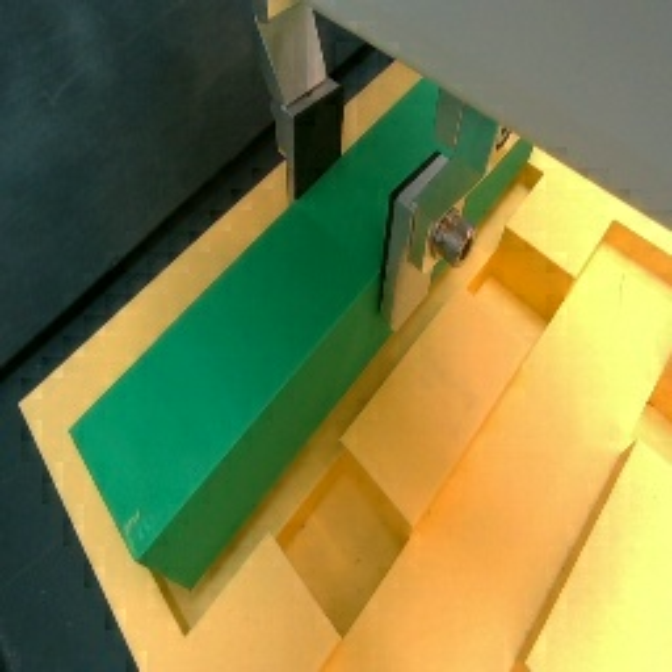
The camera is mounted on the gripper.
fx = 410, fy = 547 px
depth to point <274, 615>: 12.3 centimeters
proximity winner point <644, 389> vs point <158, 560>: point <158, 560>
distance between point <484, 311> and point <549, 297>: 3.9 centimeters
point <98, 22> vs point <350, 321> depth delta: 11.1 centimeters
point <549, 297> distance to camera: 17.8 centimeters
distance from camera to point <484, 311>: 16.2 centimeters
